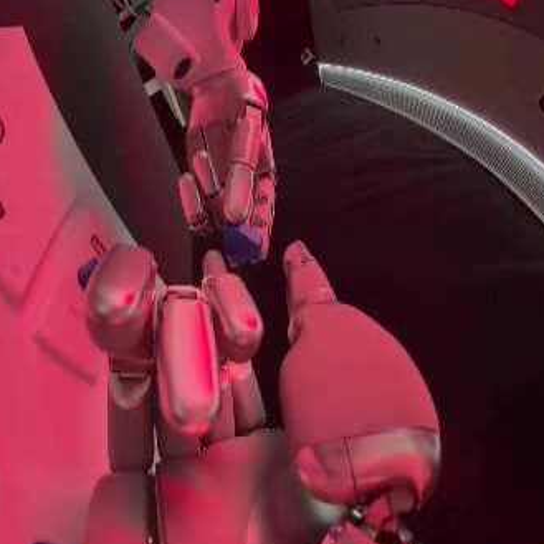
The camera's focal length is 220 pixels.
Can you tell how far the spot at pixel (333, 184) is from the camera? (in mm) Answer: 1096 mm.
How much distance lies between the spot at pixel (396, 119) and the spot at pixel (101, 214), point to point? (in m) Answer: 1.862 m.
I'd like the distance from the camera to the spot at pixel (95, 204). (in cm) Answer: 16.8 cm.
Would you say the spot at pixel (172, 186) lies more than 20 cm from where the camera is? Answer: Yes.
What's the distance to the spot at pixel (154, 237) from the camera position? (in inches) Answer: 11.9 in.
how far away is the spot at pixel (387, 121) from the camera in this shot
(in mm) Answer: 1412 mm.
